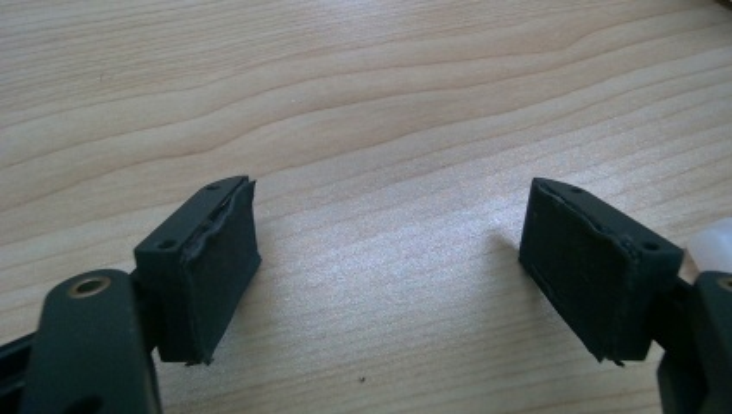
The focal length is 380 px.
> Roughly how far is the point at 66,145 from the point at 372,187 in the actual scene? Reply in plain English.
Somewhere around 3.9 inches.
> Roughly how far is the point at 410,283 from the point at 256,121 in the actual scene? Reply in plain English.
Somewhere around 2.9 inches.
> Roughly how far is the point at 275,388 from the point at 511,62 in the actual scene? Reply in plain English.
Somewhere around 5.2 inches.
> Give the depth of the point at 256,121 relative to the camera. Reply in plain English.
Somewhere near 5.0 inches.
